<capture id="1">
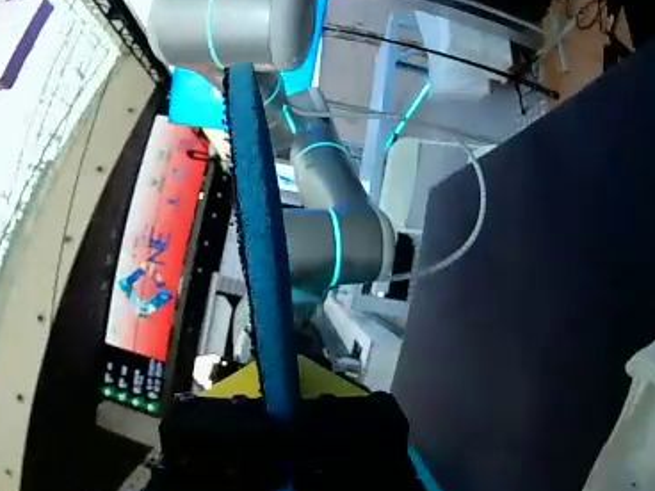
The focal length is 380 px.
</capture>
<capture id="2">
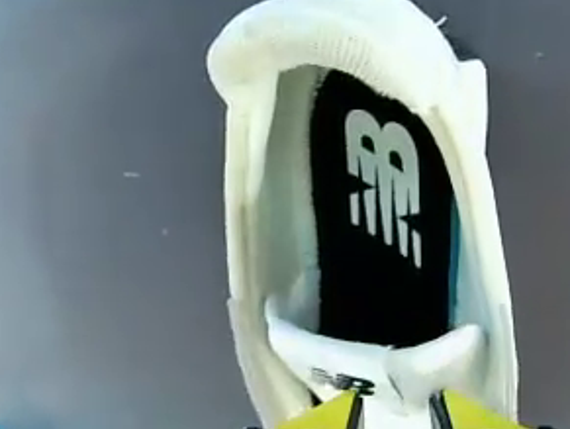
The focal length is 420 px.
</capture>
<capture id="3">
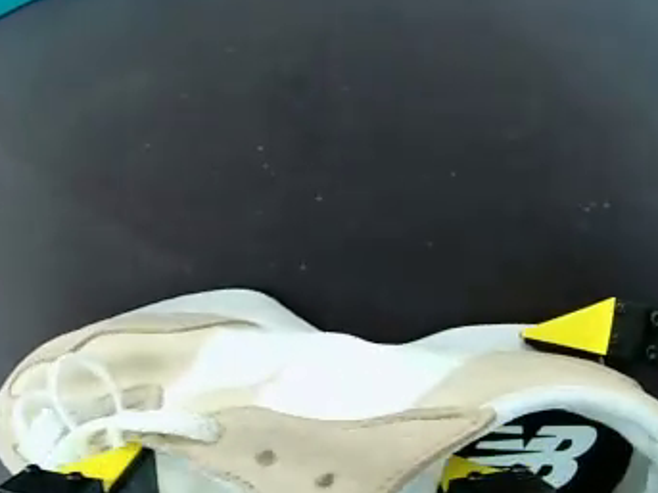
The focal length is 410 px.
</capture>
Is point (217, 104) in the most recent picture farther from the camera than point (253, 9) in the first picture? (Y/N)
N

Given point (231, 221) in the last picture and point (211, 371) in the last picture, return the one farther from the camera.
point (231, 221) in the last picture

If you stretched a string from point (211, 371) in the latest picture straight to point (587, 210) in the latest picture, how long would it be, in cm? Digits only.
17.6

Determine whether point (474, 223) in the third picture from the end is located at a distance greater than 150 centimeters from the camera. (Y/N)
N

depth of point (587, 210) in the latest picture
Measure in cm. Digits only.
16.4

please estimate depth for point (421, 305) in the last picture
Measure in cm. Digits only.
16.9

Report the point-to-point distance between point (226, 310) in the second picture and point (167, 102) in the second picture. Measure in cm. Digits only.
11.9

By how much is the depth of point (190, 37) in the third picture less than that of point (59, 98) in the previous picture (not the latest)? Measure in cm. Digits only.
5.6

